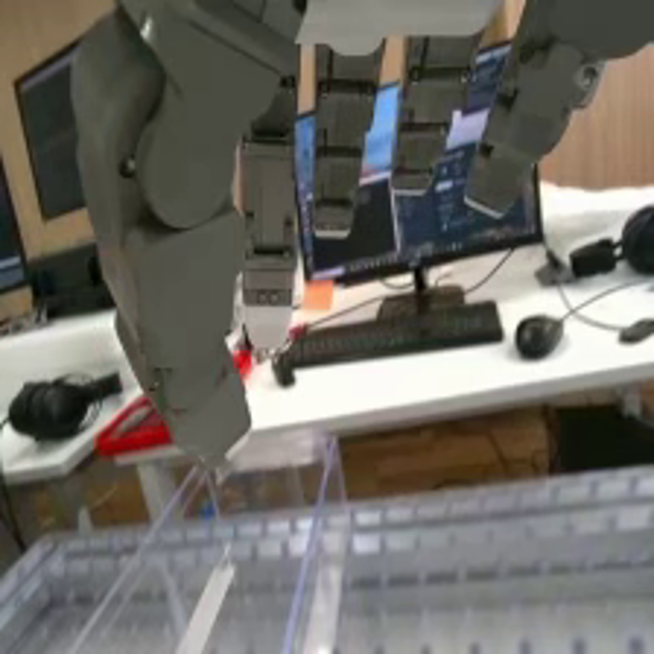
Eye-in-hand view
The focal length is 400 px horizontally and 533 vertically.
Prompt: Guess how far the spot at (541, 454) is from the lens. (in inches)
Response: It's about 63.3in away.

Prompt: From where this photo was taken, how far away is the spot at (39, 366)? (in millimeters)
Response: I'd estimate 975mm.

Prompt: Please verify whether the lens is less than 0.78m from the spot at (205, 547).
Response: Yes

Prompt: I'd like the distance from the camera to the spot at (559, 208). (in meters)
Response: Looks like 0.883m.

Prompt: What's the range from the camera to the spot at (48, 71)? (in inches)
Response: Close to 45.6in.

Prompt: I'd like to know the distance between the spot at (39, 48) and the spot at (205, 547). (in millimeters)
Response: Estimated: 3390mm.

